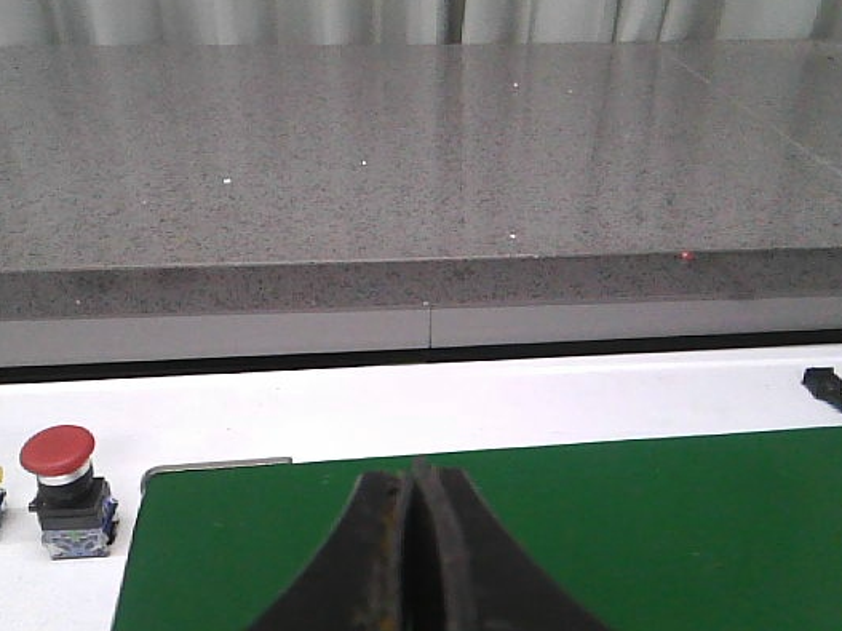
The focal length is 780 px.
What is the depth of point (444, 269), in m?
0.577
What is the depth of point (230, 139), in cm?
77.2
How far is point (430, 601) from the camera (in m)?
0.097
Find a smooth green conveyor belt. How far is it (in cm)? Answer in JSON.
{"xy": [751, 556], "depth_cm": 37.7}
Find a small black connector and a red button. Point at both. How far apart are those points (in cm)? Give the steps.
Small black connector: at (823, 380), depth ≈ 58.9 cm
Red button: at (59, 449), depth ≈ 42.9 cm
Gap in the image plane ≈ 50.1 cm
Depth gap = 58.9 - 42.9 = 16.0 cm
Distance = √(gap in the image plane² + depth gap²) = √(50.1² + 16.0²) = 52.6 cm
